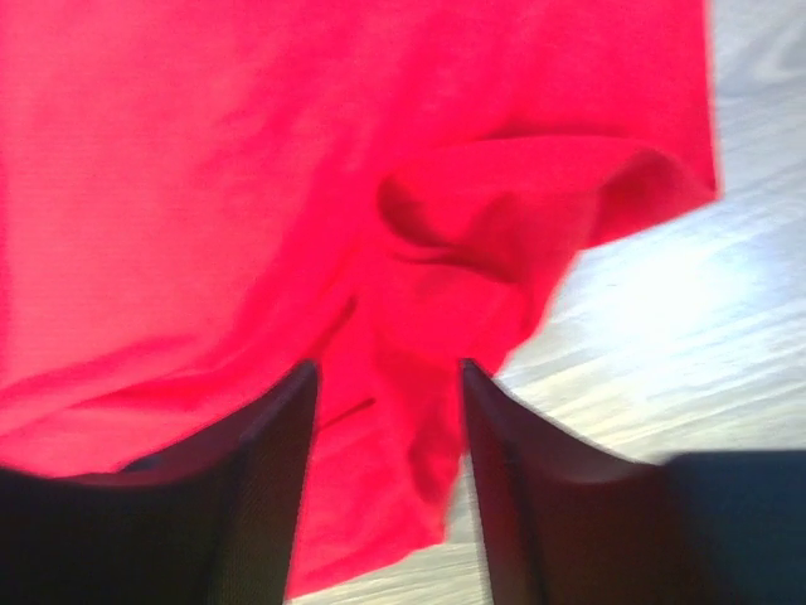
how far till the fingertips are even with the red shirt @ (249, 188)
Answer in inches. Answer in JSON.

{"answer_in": 4.2}

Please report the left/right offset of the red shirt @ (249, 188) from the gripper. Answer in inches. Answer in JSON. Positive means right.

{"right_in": -2.5}

